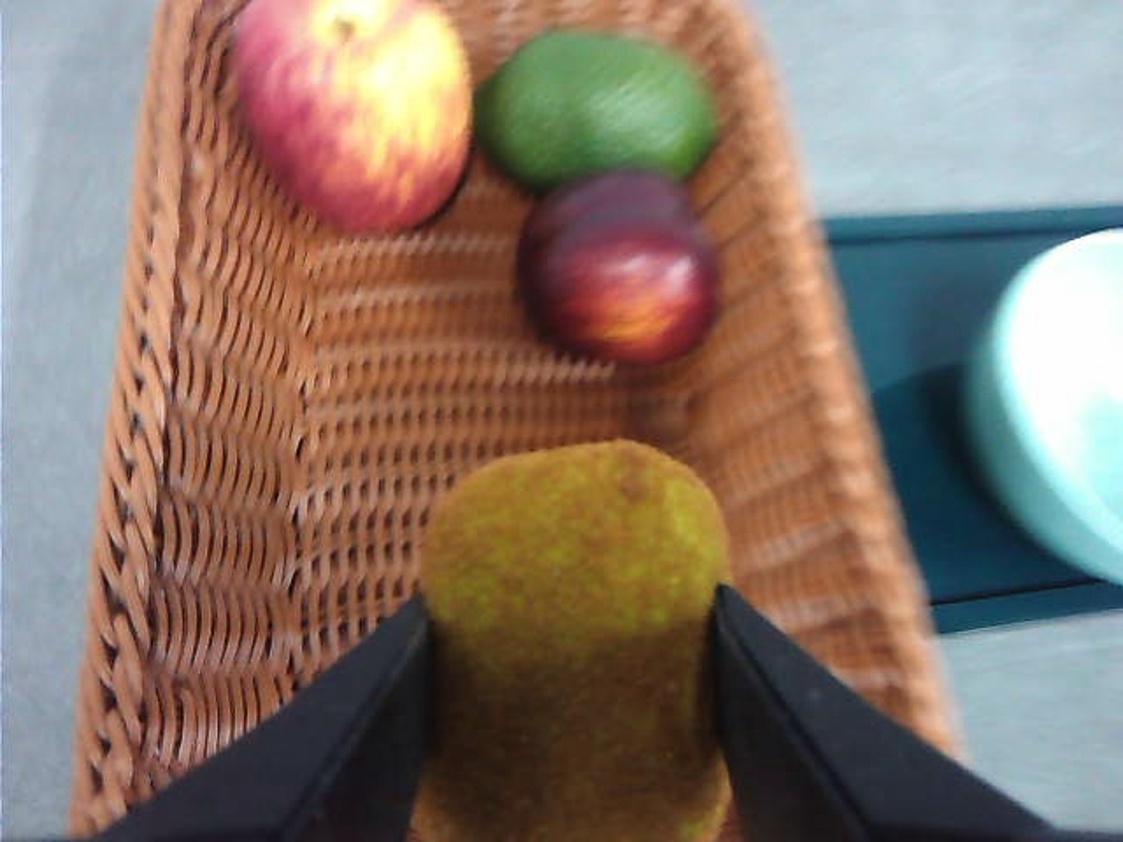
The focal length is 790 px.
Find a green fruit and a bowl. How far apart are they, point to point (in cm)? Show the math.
Green fruit: pixel (583, 104), depth ≈ 26.1 cm
Bowl: pixel (1030, 465), depth ≈ 24.2 cm
Gap across the image ≈ 17.9 cm
Depth gap = 26.1 - 24.2 = 1.9 cm
Straight-line distance = sqrt(gap across the image^2 + depth gap^2) = sqrt(17.9^2 + 1.9^2) = 18.0 cm
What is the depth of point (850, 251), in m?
0.326
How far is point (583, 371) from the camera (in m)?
0.280
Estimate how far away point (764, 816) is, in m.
0.095
